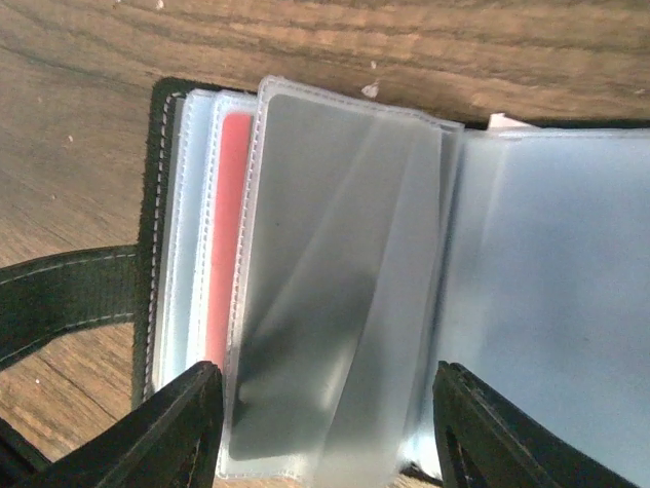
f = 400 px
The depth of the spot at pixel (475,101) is 11cm.
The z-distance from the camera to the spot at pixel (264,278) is 9cm.
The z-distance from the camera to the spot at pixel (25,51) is 19cm.
